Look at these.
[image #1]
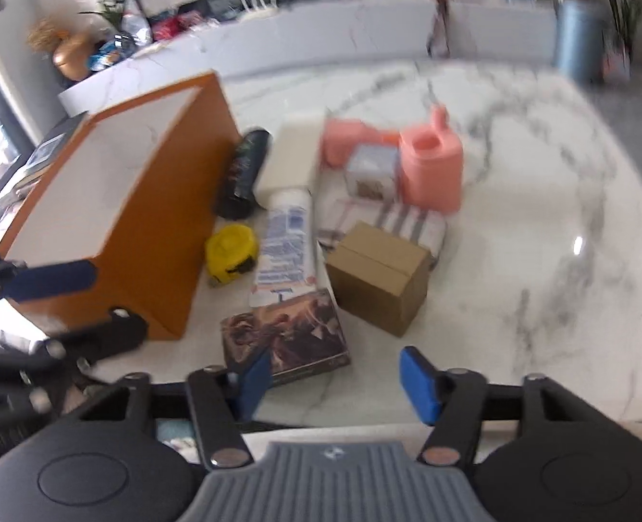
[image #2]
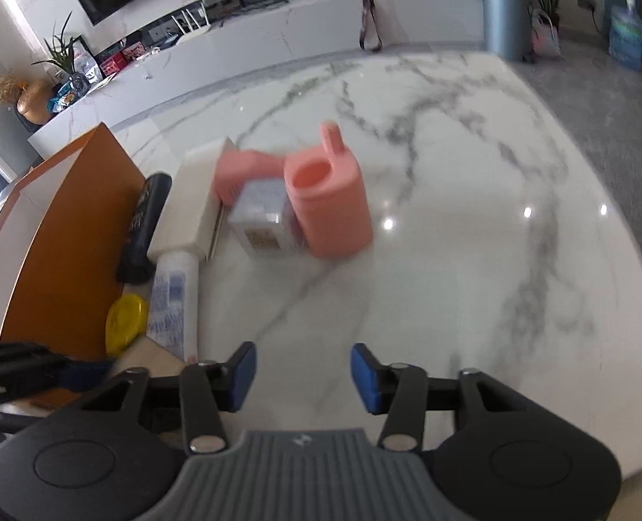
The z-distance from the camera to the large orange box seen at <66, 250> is 205 mm.
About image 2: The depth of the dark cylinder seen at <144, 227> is 268 mm.
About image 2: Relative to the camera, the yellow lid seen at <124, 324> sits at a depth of 222 mm.
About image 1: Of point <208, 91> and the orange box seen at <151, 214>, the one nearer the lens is the orange box seen at <151, 214>.
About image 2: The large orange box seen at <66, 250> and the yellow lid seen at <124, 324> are 82 mm apart.
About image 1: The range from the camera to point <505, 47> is 1307 mm.
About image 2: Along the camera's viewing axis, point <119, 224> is 280 mm out.
